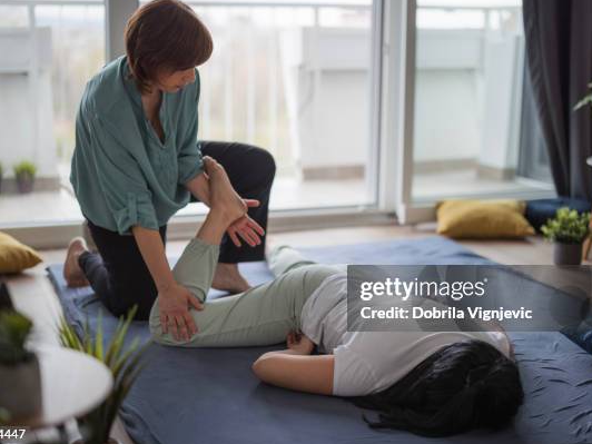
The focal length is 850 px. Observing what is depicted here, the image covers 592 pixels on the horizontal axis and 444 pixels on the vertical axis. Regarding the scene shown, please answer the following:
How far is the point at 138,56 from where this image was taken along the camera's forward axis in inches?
84.3

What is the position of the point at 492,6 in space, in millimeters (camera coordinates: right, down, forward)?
(919, -1010, 4006)

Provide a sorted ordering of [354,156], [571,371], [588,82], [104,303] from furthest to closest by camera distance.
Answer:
[354,156] > [588,82] > [104,303] > [571,371]

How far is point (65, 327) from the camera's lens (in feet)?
5.12

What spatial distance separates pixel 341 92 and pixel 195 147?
2.36m

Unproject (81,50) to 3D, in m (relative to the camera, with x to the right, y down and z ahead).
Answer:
(-0.93, -0.75, 3.72)

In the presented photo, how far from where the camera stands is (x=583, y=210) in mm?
3724

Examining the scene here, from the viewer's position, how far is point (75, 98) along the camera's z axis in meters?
3.85

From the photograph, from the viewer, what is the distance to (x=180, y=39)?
2091mm

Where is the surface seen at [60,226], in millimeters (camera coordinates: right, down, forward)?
(-985, 19, 3561)

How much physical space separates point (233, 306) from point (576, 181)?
218cm

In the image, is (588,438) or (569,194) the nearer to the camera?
(588,438)

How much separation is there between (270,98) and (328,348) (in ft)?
10.1

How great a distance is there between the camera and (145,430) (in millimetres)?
1934

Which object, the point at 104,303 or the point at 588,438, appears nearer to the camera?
the point at 588,438

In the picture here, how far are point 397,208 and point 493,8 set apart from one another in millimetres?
1037

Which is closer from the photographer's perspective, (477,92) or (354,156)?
(477,92)

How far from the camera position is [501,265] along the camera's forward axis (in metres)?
3.22

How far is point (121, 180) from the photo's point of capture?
2.27 meters

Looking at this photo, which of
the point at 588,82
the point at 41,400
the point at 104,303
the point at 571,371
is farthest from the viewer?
the point at 588,82

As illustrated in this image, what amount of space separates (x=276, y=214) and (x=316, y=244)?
374mm

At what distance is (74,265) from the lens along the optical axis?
290 centimetres

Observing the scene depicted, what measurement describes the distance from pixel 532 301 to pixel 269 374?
3.54ft
